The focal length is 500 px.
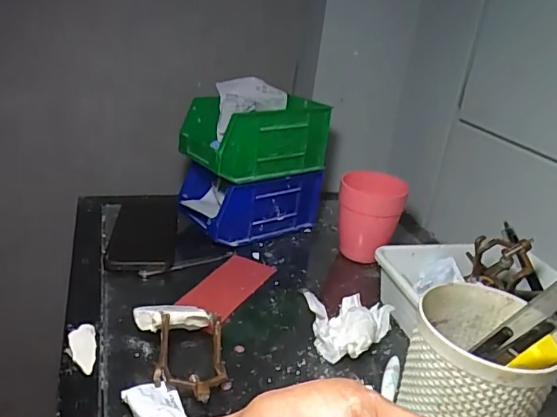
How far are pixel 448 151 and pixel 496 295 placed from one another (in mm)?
347

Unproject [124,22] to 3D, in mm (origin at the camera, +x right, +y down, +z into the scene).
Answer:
(-170, -206, 544)

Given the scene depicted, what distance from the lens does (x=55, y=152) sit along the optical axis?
73.5 cm

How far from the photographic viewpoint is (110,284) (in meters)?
0.522

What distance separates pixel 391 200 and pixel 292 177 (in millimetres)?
126

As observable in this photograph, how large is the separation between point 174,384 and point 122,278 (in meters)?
0.185

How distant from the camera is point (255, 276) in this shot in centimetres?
56.7

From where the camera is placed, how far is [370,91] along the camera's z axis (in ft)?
2.666

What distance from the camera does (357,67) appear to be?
76.9cm

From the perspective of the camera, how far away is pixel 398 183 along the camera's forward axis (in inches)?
23.20

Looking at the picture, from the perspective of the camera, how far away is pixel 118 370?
1.380ft

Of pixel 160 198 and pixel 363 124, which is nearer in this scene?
pixel 160 198

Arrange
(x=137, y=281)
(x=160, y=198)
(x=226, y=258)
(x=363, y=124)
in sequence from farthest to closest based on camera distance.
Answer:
(x=363, y=124) > (x=160, y=198) > (x=226, y=258) > (x=137, y=281)

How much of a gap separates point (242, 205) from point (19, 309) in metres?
0.541

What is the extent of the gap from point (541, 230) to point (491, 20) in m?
0.302

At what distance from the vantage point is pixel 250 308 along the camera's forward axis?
51.7 centimetres

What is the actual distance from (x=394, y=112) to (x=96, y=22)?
49.3 cm

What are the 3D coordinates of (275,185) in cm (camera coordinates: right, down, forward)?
(-0.3, -2.8, 62.4)

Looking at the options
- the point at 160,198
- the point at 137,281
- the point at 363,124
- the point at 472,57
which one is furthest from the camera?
the point at 363,124

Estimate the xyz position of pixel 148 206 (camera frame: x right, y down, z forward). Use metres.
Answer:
(-0.190, -0.003, 0.722)

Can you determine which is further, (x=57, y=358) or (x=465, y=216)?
(x=57, y=358)

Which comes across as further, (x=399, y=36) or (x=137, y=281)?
(x=399, y=36)

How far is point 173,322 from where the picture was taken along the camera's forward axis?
42.3cm
